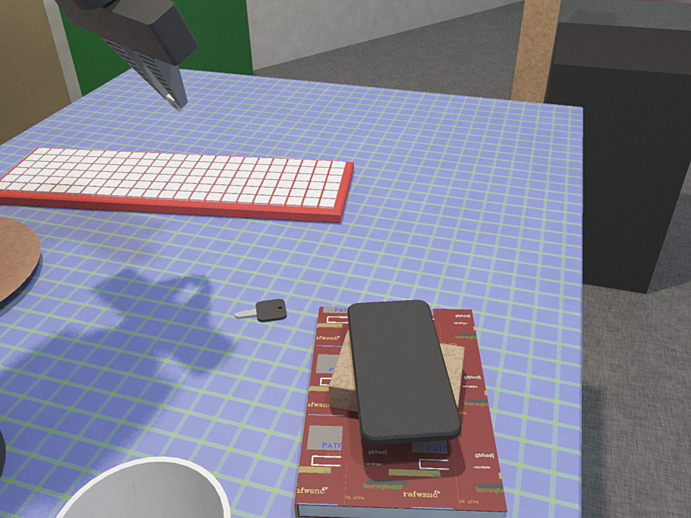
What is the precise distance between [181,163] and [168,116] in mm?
203

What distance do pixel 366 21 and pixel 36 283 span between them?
9.856 ft

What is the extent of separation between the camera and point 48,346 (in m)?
0.562

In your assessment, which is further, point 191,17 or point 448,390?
point 191,17

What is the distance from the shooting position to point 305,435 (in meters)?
0.458

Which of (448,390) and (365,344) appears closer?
(448,390)

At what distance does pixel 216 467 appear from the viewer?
17.97 inches

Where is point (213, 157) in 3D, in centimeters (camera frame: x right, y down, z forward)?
(-17.1, -13.2, 82.4)

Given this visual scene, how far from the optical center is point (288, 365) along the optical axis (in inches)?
21.23

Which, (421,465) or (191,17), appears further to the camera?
(191,17)

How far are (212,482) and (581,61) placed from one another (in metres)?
1.305

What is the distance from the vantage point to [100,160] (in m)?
0.820

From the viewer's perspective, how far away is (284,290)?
0.623m

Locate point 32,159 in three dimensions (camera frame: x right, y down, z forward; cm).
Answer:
(-40.6, -13.0, 82.7)

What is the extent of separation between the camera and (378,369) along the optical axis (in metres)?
0.465

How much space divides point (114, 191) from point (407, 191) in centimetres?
35.2

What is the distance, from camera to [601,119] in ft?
4.613
